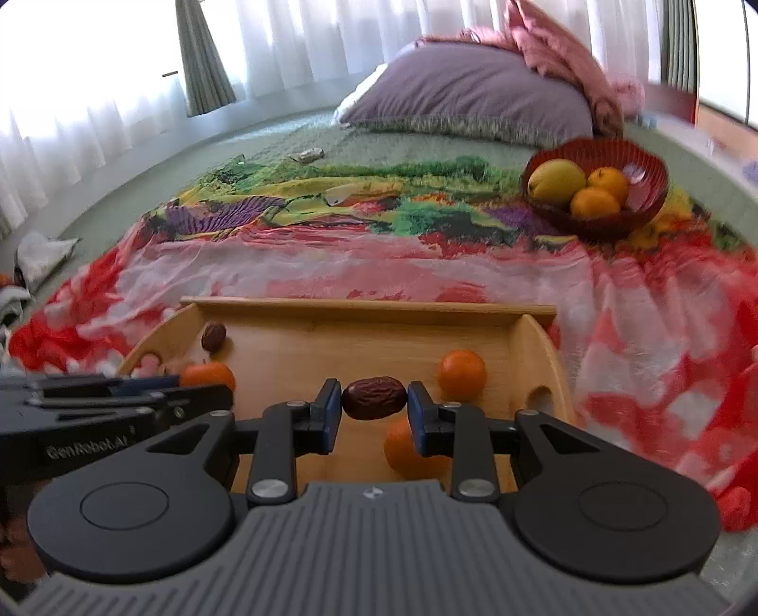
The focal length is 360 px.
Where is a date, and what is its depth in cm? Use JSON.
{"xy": [374, 404], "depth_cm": 13.5}
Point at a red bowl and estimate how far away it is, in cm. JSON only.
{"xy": [615, 223], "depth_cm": 32.9}
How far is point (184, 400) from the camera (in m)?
0.141
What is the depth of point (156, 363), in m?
0.309
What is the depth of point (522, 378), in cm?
22.7
